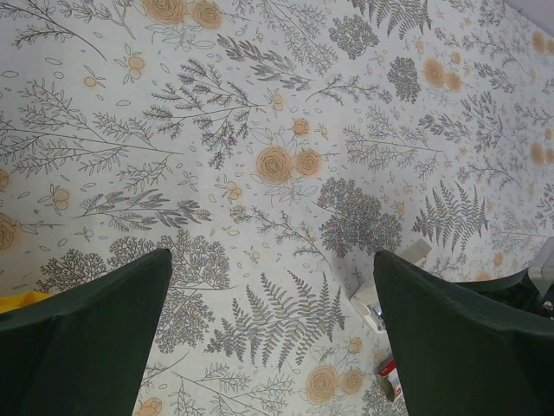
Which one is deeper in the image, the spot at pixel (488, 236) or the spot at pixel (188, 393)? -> When the spot at pixel (188, 393) and the spot at pixel (488, 236) are compared by camera distance, the farther is the spot at pixel (488, 236).
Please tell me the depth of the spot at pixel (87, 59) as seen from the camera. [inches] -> In this image, the depth of the spot at pixel (87, 59) is roughly 11 in.
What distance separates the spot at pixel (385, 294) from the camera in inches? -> Relative to the camera, the spot at pixel (385, 294) sits at a depth of 5 in.
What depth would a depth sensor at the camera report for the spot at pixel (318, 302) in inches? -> The camera sees the spot at pixel (318, 302) at a depth of 14 in.
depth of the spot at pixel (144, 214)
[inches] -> The spot at pixel (144, 214) is at a depth of 11 in.
